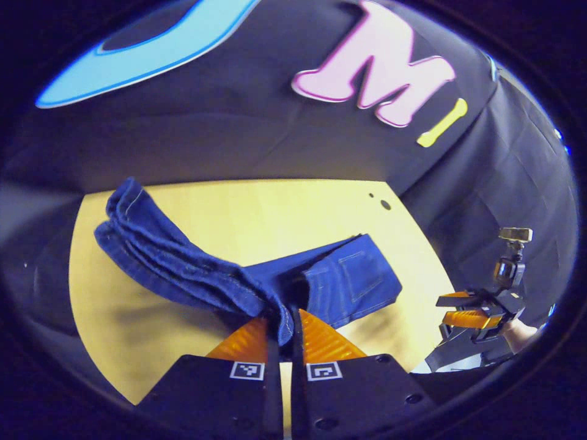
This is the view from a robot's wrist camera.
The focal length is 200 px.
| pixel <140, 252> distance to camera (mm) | 132 |
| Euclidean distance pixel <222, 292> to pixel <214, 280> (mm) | 14 |
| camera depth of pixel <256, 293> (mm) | 158 |
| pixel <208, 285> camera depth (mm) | 148 |
